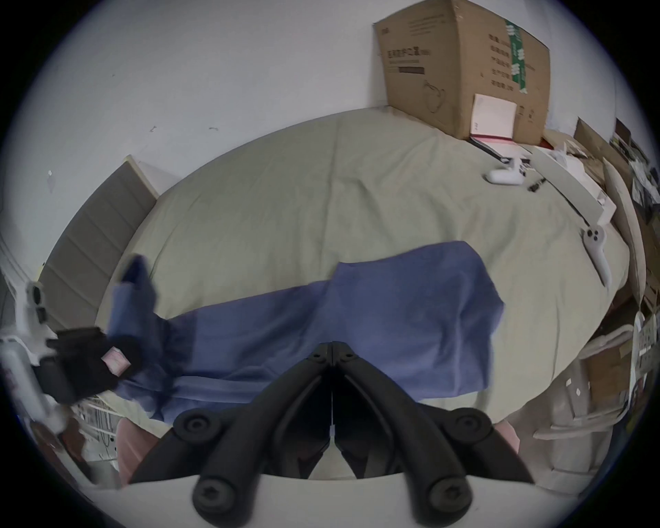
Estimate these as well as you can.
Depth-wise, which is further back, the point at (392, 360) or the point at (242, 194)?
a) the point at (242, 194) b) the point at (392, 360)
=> a
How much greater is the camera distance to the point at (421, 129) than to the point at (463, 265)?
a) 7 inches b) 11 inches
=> b
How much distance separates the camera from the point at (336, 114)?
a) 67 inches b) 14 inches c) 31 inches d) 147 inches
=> c
